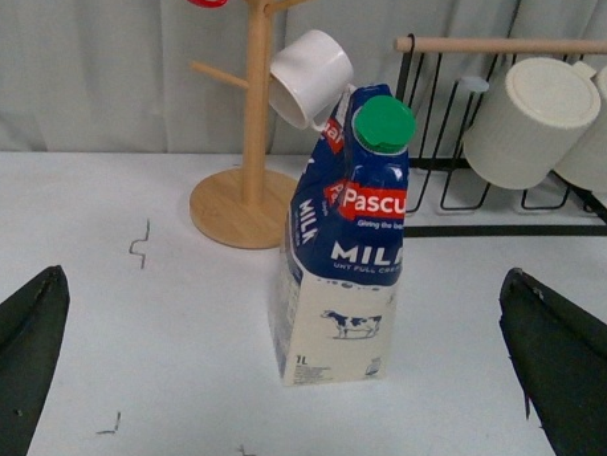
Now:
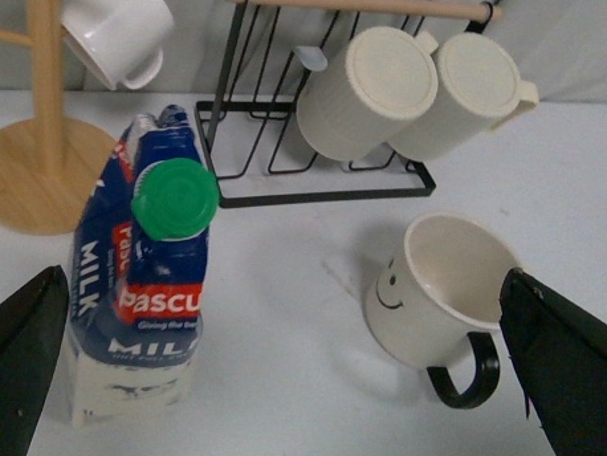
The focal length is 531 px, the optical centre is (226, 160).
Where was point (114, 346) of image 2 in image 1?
[336, 251]
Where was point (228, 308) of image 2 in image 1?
[415, 311]
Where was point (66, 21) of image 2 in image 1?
[274, 70]
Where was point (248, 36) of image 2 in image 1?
[412, 95]
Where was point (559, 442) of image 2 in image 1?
on the gripper
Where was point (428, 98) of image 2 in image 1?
[593, 110]
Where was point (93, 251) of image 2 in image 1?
[309, 204]
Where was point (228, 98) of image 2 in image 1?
hidden
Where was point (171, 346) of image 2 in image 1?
[381, 253]
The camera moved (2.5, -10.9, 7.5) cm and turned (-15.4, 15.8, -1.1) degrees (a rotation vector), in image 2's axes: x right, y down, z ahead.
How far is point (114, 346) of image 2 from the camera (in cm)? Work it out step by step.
Same point in image 1: (336, 251)
Lens distortion: small
With the camera's turn undone = (336, 251) rotated by (15.4, -15.8, 1.1) degrees = (186, 107)
Disparity in y = 107 - 346 = -239 px
Pixels from centre = 107 - 160 = -53 px
Depth = (focal length * move down - pixels from centre * move ahead) / disparity = (531 * (-10.9) - (-53) * 7.5) / (-239) = (-5787.9 - (-397.5)) / (-239) = -5390.4 / (-239) = 22.6 cm
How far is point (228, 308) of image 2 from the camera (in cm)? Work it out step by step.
Same point in image 1: (415, 311)
Lens distortion: small
With the camera's turn undone = (415, 311) rotated by (15.4, -15.8, 1.1) degrees = (255, 161)
Disparity in y = 161 - 308 = -147 px
Pixels from centre = 161 - 160 = 1 px
Depth = (focal length * move down - pixels from centre * move ahead) / disparity = (531 * (-10.9) - 1 * 7.5) / (-147) = (-5787.9 - 7.5) / (-147) = -5795.4 / (-147) = 39.4 cm
